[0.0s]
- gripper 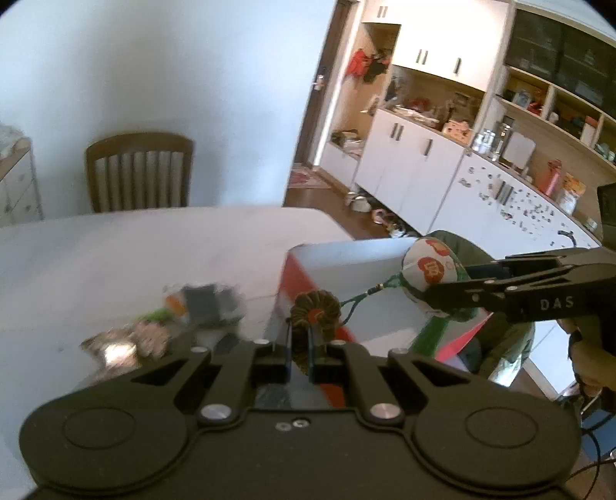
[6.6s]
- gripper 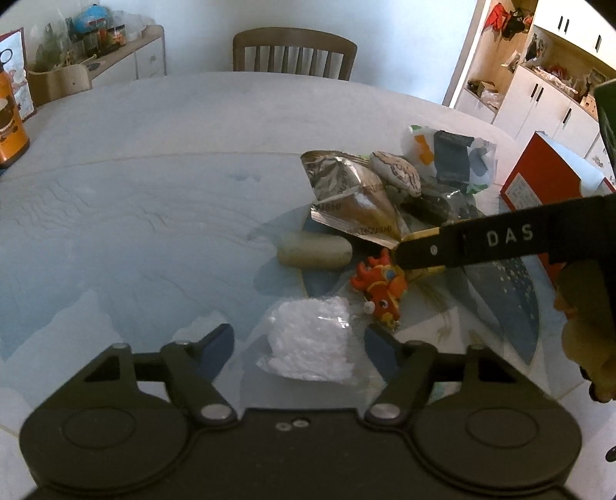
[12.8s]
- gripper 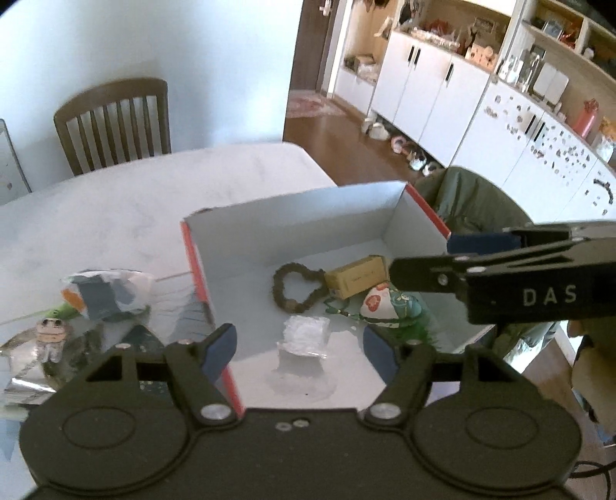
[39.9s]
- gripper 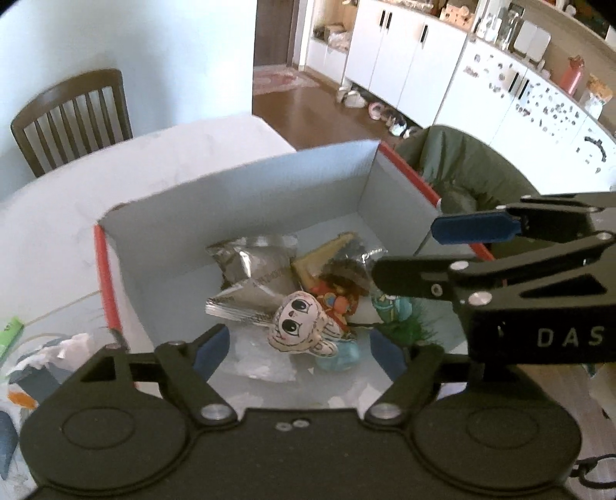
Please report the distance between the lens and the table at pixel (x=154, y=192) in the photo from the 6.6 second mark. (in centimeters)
Maybe 22.0 cm.

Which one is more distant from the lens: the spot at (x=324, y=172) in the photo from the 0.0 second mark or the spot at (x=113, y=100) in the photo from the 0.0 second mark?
The spot at (x=324, y=172) in the photo from the 0.0 second mark sits farther back.

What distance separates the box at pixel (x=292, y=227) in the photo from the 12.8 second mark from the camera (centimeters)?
The camera is 31.5 cm from the box at pixel (x=292, y=227) in the photo from the 12.8 second mark.

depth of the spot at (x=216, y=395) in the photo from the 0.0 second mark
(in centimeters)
Its depth is about 6.3 cm.

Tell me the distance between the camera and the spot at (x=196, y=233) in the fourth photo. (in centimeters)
The depth is 23.5 cm.

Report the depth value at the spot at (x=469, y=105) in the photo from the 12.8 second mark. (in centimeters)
I'd estimate 139.1 cm.

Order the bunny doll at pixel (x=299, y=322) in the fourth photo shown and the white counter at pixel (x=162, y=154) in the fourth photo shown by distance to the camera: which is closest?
Looks like the bunny doll.

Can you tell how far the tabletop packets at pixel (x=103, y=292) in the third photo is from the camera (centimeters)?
23.8 cm, roughly.

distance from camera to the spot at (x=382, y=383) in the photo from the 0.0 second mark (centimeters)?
It's 7.1 cm away.

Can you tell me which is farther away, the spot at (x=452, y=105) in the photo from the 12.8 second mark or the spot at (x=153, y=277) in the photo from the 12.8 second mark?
That's the spot at (x=452, y=105) in the photo from the 12.8 second mark.

